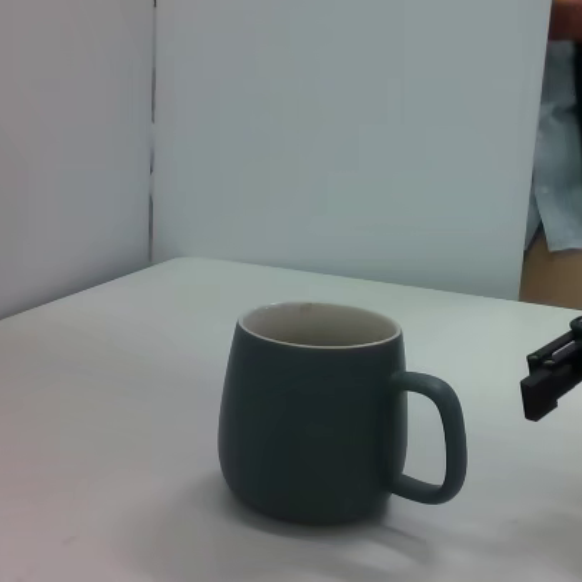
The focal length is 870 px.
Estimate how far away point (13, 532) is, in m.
0.39
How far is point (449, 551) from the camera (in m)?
0.40
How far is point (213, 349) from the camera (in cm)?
66.1
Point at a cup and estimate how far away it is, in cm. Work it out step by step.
Location: (313, 409)
Edge pixels: (220, 413), (462, 413)
Span in the image = 462 − 220 = 242 px
True span ≈ 11.7 cm
Depth = focal length × true span ÷ span in the image = 870 × 11.7 ÷ 242 = 42.1 cm
